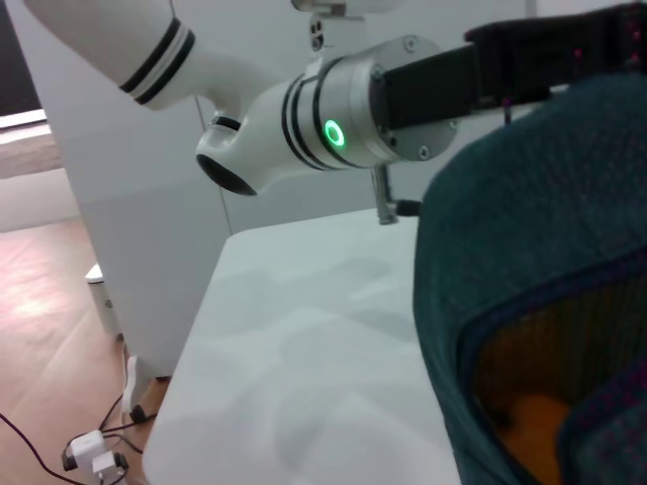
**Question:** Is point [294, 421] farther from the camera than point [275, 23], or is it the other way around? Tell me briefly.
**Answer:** Point [275, 23] is the more distant one.

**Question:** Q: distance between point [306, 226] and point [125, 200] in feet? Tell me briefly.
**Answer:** roughly 3.5 feet

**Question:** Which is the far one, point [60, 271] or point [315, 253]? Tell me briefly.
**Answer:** It would be point [60, 271].

